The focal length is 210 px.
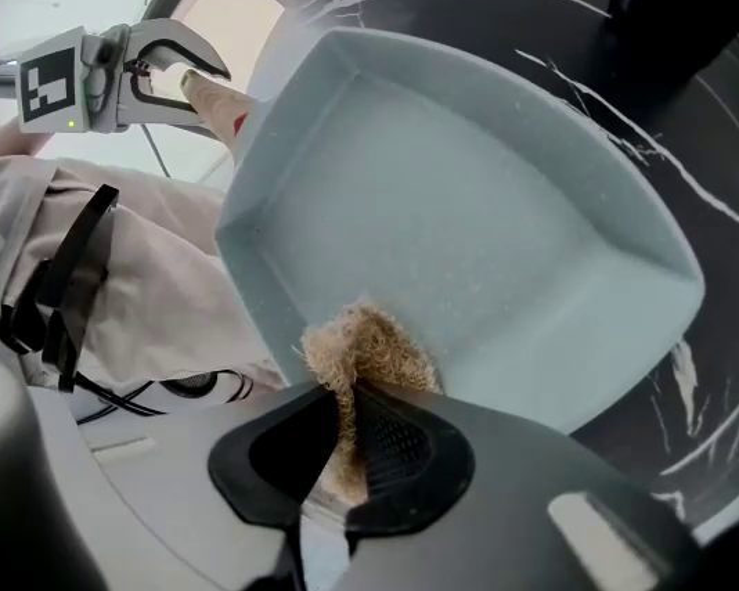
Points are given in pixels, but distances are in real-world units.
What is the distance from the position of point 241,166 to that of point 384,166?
0.303ft

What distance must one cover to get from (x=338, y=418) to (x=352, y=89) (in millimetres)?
192

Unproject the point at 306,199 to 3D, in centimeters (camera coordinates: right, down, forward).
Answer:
(-3.9, -6.1, 12.1)

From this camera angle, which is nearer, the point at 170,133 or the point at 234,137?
the point at 234,137

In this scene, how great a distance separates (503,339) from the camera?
0.288 feet

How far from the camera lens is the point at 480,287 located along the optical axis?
89 mm

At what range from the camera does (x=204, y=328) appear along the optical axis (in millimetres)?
201

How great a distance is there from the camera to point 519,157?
0.234 feet

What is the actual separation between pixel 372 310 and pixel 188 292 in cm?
22.0

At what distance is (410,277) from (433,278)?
0.037 ft

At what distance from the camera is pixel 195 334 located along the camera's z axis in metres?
0.20

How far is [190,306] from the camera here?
0.621ft

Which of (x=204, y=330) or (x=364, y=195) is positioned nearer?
(x=364, y=195)

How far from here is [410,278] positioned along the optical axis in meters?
0.10

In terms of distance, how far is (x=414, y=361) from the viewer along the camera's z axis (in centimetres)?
12.0

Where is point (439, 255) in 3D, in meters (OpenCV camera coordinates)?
(0.033, -0.018, 0.095)

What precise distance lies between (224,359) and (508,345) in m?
0.28

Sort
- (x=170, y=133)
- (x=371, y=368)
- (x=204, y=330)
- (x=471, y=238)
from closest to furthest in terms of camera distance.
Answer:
(x=471, y=238) < (x=371, y=368) < (x=204, y=330) < (x=170, y=133)

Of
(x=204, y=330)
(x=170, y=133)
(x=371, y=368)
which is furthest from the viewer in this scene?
(x=170, y=133)

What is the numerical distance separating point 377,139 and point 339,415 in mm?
149

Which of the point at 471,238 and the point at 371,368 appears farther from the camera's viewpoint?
the point at 371,368

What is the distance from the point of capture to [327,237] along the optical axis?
0.12 metres

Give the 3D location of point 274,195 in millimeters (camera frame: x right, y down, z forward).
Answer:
(-68, -72, 131)
